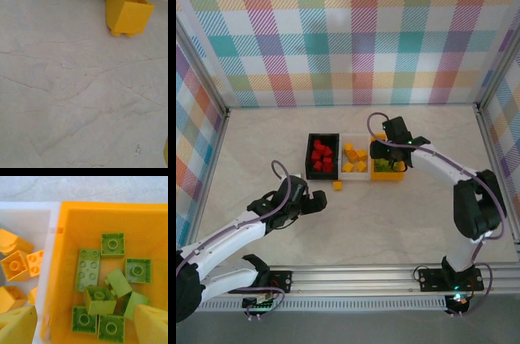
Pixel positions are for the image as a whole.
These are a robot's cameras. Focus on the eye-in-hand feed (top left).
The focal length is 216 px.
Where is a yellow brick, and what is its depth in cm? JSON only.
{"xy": [128, 13], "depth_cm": 18.6}
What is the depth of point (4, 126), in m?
0.167
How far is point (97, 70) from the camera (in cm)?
19.9
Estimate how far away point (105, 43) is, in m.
0.205
